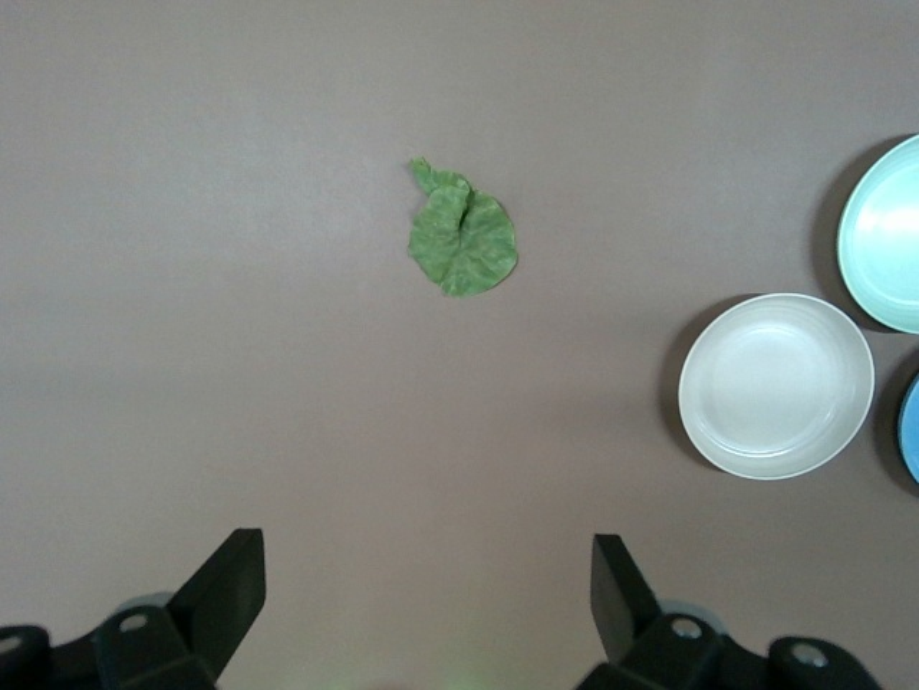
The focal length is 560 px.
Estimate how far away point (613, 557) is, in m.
0.134
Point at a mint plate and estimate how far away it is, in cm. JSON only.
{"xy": [889, 237], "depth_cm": 55.1}
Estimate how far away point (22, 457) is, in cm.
64.0
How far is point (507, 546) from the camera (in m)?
0.639
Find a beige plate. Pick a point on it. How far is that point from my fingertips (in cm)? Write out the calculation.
Where the fingertips would meet: pixel (429, 561), depth ≈ 16.4 cm
Beige plate: pixel (776, 383), depth ≈ 58.5 cm
Ahead = object depth − fingertip depth = 58.5 − 16.4 = 42.1 cm
Right of the fingertips ≈ 34.0 cm
Down from the fingertips ≈ -2.9 cm
Distance = √(ahead² + right² + down²) = √(42.1² + 34.0² + (-2.9)²) = 54.2 cm
